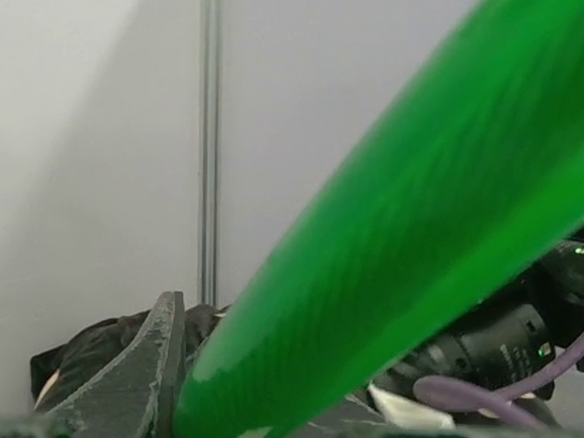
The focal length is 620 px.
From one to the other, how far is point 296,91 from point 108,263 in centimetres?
42.0

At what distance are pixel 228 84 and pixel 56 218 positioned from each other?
0.413m

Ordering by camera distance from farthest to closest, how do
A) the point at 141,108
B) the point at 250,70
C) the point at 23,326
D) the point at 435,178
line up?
the point at 250,70 → the point at 141,108 → the point at 23,326 → the point at 435,178

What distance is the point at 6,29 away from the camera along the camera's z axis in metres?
0.774

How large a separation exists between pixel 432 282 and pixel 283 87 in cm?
102.1

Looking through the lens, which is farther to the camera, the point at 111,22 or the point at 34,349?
the point at 111,22

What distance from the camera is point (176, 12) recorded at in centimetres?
104.9

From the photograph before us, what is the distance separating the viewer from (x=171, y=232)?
3.511 feet

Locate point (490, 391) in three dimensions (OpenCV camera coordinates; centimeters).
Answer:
(10.4, 9.1, 33.6)

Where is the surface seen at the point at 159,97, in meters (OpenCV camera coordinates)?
(-0.226, -0.206, 1.026)

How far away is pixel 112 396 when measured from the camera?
3.29 inches

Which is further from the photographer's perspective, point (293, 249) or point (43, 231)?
point (43, 231)

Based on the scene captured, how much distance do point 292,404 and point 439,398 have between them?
0.914 ft

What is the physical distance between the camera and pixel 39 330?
2.773 feet

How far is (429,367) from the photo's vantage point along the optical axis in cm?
33.5

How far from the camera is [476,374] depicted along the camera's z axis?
0.337 metres

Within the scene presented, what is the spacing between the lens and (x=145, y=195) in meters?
1.013

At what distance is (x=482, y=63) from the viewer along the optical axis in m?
0.049

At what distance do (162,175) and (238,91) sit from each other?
0.669 feet

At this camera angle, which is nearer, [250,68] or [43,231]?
[43,231]

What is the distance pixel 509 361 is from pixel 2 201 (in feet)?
2.219

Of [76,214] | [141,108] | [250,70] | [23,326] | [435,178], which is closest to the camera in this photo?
[435,178]

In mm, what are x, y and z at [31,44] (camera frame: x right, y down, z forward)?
(-357, -240, 810)
